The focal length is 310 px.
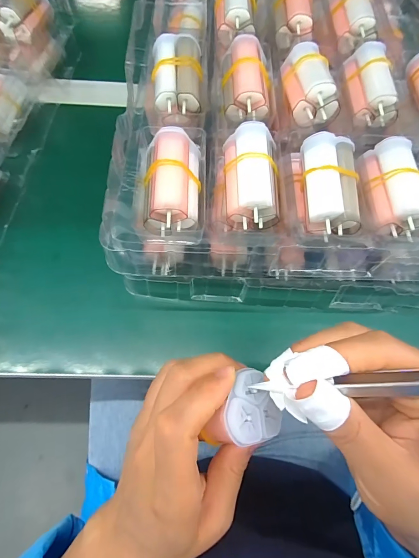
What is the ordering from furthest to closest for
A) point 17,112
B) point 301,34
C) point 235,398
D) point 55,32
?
point 55,32 → point 17,112 → point 301,34 → point 235,398

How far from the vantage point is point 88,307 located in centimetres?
26.8

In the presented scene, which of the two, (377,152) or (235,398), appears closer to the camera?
(235,398)

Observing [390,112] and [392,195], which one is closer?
[392,195]

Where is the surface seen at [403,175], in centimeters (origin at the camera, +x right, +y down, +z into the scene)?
(12.5, -6.7, 20.2)

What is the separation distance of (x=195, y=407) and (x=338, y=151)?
182 millimetres

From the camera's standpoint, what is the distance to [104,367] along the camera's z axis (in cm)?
24.8

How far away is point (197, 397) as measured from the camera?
147 mm

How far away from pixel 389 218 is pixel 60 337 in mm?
262

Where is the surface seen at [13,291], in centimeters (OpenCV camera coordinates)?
(-16.8, 1.0, 26.9)

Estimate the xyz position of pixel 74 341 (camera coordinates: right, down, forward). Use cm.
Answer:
(-11.1, 5.1, 25.7)

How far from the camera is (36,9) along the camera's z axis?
0.323 m

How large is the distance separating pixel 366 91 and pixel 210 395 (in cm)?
25.1

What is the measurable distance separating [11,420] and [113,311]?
2.509 feet

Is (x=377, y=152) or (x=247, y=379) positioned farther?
(x=377, y=152)

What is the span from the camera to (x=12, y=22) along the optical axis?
0.309 m

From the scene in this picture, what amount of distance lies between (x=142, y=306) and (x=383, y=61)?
27.2 cm

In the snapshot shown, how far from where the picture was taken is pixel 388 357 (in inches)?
5.22

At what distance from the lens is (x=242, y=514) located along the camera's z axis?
234 mm

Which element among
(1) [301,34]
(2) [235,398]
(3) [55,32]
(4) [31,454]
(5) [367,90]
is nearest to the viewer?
(2) [235,398]

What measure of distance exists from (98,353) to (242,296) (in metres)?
0.129

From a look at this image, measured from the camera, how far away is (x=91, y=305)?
26.9cm

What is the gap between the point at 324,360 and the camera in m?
0.140
